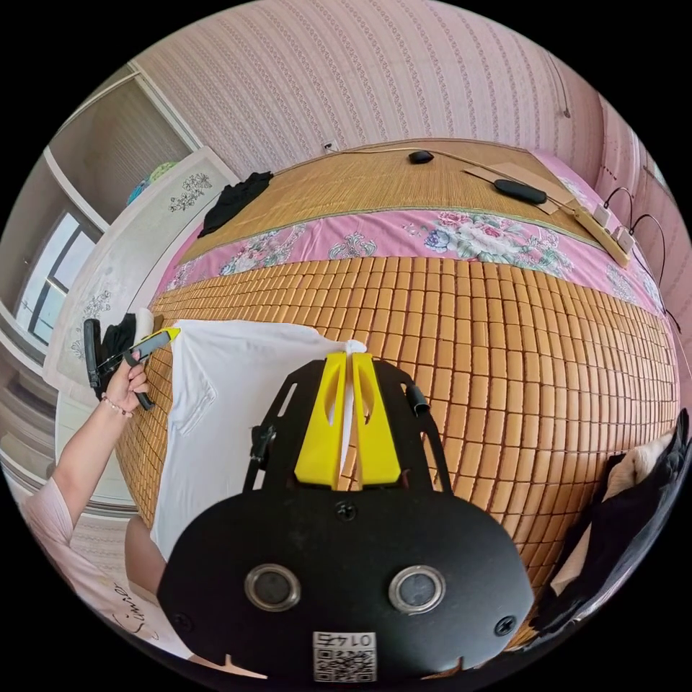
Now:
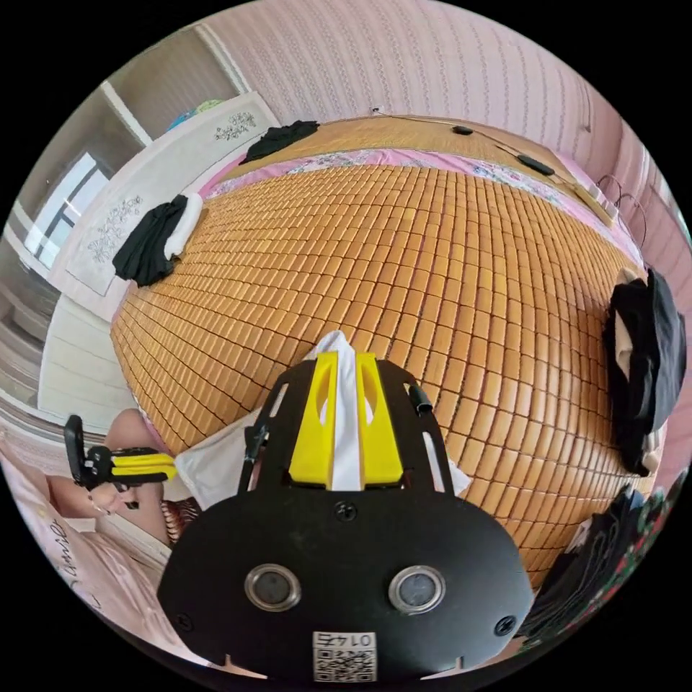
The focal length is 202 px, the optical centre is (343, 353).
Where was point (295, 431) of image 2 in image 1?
on the gripper
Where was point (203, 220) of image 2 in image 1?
[160, 330]
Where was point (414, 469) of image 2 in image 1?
on the gripper
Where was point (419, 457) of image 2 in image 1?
on the gripper
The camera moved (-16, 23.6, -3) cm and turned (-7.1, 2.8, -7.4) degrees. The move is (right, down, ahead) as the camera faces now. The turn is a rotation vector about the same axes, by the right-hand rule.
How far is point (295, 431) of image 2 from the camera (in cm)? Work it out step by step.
Same point in image 1: it moves with the camera, so can't triangulate
Depth: about 7.1 cm
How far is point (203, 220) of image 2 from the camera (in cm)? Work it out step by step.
Same point in image 1: (160, 330)
Lens distortion: too large to triangulate
Depth: about 51.0 cm
